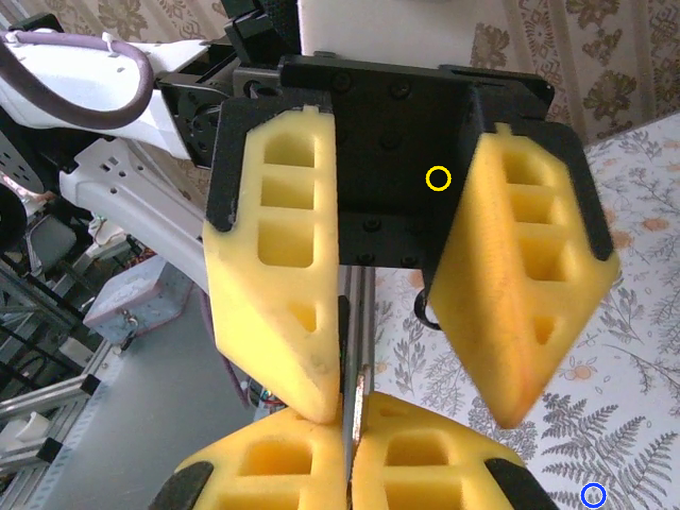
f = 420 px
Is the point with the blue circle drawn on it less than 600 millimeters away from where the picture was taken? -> yes
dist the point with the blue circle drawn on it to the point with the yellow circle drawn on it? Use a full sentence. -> A string stretched from the point with the blue circle drawn on it to the point with the yellow circle drawn on it would measure 284 millimeters.
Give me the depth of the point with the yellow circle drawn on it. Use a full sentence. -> From the lens, the point with the yellow circle drawn on it is about 131 millimeters away.
